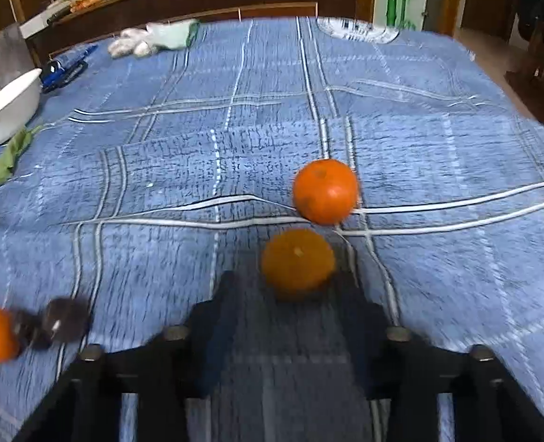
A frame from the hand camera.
which one is more distant the spot at pixel x=212, y=213 or the spot at pixel x=481, y=20
Answer in a sentence. -> Between the spot at pixel x=481, y=20 and the spot at pixel x=212, y=213, the one that lies farther from the camera is the spot at pixel x=481, y=20.
Tell me the distance between the camera and the spot at pixel x=135, y=384. Answer in a sentence. -> The distance from the camera to the spot at pixel x=135, y=384 comes out to 68 millimetres.
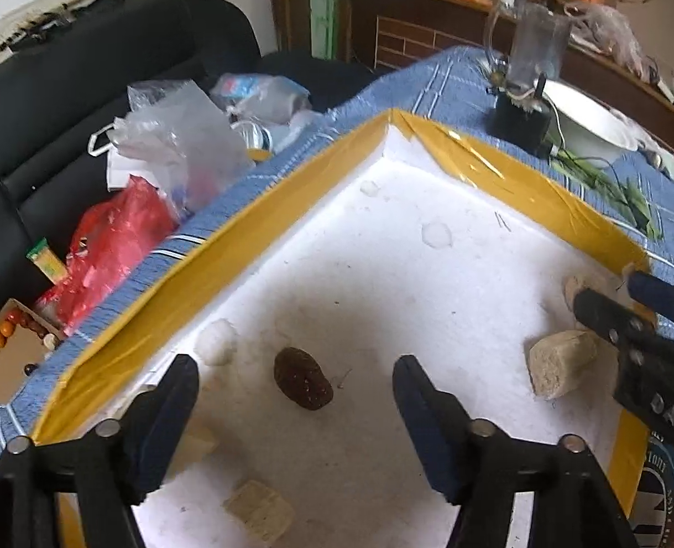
which one is more distant the spot at pixel x=538, y=330 or the spot at pixel x=99, y=242
Answer in a sentence. -> Between the spot at pixel x=99, y=242 and the spot at pixel x=538, y=330, the one that lies farther from the camera is the spot at pixel x=99, y=242.
Tell me the distance between the camera and the spot at pixel x=139, y=19. Answer in a sentence. -> The distance from the camera to the spot at pixel x=139, y=19 comes out to 575 millimetres.
